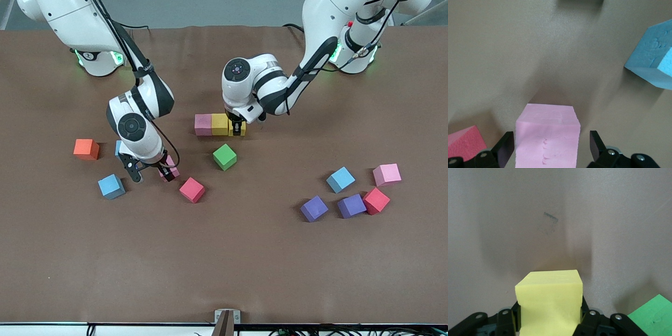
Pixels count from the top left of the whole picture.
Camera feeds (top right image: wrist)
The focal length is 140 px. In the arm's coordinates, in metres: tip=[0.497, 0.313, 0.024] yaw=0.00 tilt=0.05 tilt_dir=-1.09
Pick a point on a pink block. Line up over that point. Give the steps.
Pink block: at (547, 138)
Spot straight below the gripper: (551, 133)
Gap right in the picture ≈ -0.003 m
Gap up in the picture ≈ 0.013 m (measured in the arm's xy plane; from this camera angle, the point appears below the landing spot)
Picture right, in the arm's axes = (cos(yaw), sin(yaw)) = (cos(0.00), sin(0.00)) = (1.000, 0.000)
Picture up, in the arm's axes = (-sin(yaw), cos(yaw)) = (0.000, 1.000)
Move = gap right × picture right + gap up × picture up = -0.003 × (1.000, 0.000) + 0.013 × (0.000, 1.000) = (-0.003, 0.013) m
Target = tip + move = (0.497, 0.313) + (-0.003, 0.013) = (0.494, 0.326) m
Length of the move = √((-0.003)² + 0.013²) = 0.013 m
Lined up already (within 0.02 m)? 0.013 < 0.02, so yes
